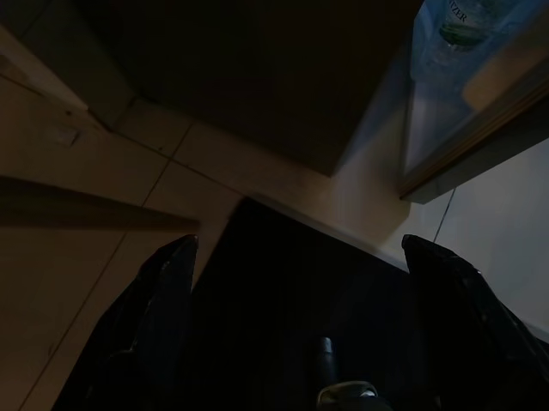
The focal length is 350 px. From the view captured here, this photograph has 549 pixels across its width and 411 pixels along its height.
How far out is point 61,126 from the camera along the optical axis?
79.0cm

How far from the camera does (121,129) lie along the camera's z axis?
781mm

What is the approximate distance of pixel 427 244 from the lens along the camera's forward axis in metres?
0.100

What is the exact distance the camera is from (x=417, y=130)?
68.9cm

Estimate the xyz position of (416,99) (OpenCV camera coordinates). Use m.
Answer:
(0.299, -0.223, 0.721)

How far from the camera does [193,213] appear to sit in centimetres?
71.7

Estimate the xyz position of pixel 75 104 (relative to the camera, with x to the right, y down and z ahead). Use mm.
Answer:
(-415, -211, 711)

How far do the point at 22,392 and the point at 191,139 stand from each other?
1.938 feet

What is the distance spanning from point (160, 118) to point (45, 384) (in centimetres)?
58.3

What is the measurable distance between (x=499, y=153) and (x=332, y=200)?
348mm

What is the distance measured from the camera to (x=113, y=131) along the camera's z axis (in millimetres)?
782

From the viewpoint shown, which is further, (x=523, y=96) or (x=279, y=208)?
(x=279, y=208)

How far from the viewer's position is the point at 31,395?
64.2 cm

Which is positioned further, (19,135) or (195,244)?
(19,135)

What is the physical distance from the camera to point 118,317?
7.3 cm

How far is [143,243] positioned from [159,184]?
12.9cm

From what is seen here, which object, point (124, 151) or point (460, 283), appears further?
point (124, 151)
